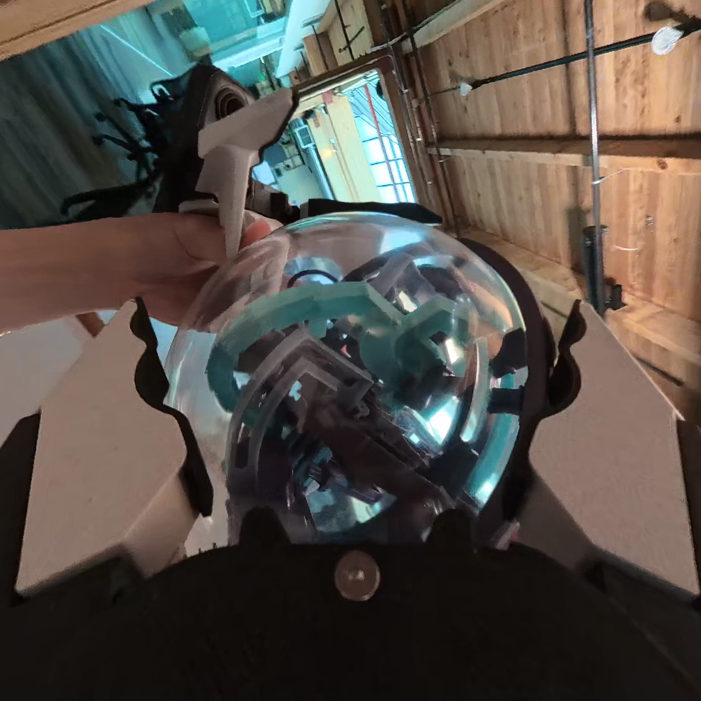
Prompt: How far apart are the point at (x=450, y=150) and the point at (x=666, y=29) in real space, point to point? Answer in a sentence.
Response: A straight line from the point at (x=450, y=150) to the point at (x=666, y=29) would be 274cm long.

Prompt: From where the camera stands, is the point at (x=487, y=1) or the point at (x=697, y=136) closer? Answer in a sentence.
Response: Of the point at (x=487, y=1) and the point at (x=697, y=136), nearest the camera position is the point at (x=697, y=136).

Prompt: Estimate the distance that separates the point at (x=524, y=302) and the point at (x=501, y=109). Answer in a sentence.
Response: Measured point to point, the point at (x=524, y=302) and the point at (x=501, y=109) are 446cm apart.

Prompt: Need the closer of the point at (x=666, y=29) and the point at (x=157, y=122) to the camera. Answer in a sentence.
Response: Looking at the point at (x=666, y=29) and the point at (x=157, y=122), what sits nearer the lens is the point at (x=666, y=29).

